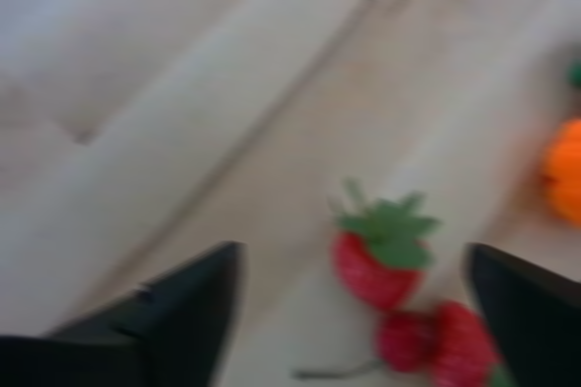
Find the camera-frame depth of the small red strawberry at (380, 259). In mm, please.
125

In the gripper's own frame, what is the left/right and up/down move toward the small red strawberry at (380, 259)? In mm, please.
right by 9, down by 8

